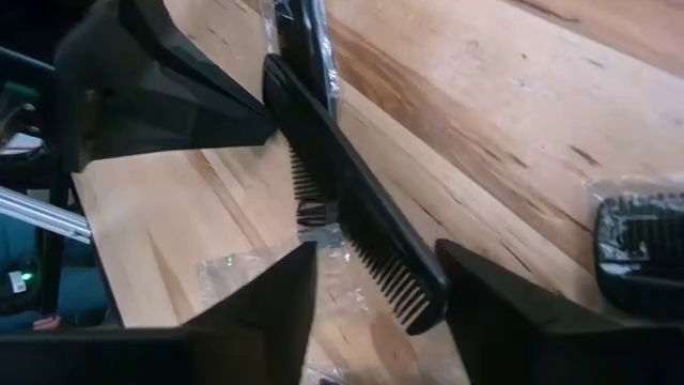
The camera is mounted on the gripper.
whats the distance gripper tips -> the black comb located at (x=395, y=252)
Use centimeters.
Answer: roughly 1.0 cm
